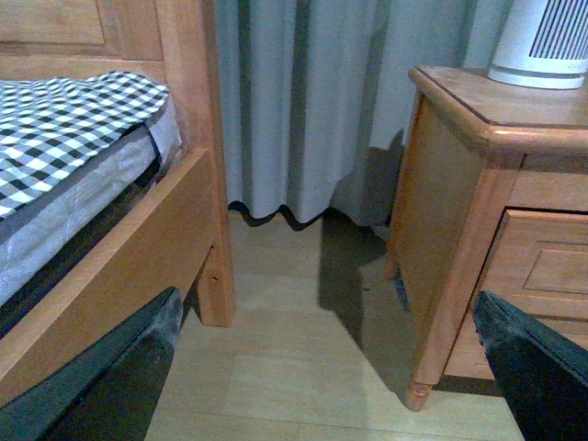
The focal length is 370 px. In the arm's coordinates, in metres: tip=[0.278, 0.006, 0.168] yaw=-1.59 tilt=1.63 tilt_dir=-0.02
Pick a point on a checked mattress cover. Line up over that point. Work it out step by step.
Checked mattress cover: at (65, 119)
Where the gripper would land: below the image
Offset right in the image ≈ -0.221 m
Offset up in the image ≈ 0.268 m
Image right, in the arm's axes = (cos(yaw), sin(yaw)) = (cos(-1.59), sin(-1.59)) = (-0.019, -1.000)
Image up, in the arm's axes = (-sin(yaw), cos(yaw)) = (1.000, -0.019)
Move = offset right · image right + offset up · image up = -0.221 · (-0.019, -1.000) + 0.268 · (1.000, -0.019) = (0.272, 0.216) m
New position = tip + move = (0.278, 0.006) + (0.272, 0.216) = (0.550, 0.222) m
Length of the move = √(0.272² + 0.216²) = 0.347 m
Lined up to begin with (within 0.02 m)? 0.347 ≥ 0.02, so no
